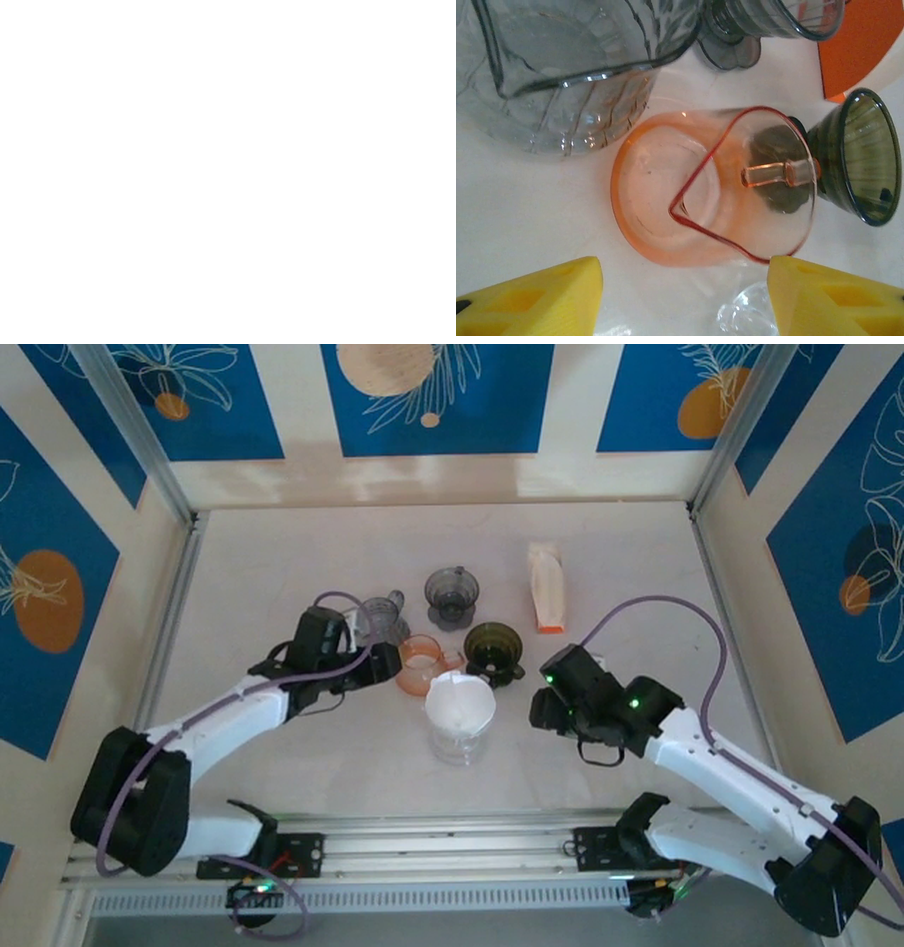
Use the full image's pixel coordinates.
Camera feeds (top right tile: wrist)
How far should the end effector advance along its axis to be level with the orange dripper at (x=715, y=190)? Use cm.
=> 12.4 cm
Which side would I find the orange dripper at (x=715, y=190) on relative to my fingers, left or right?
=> right
